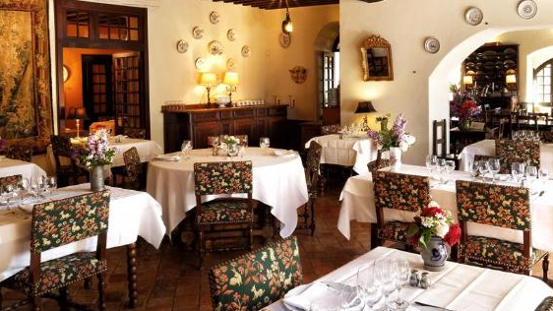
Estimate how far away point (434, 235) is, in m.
2.385
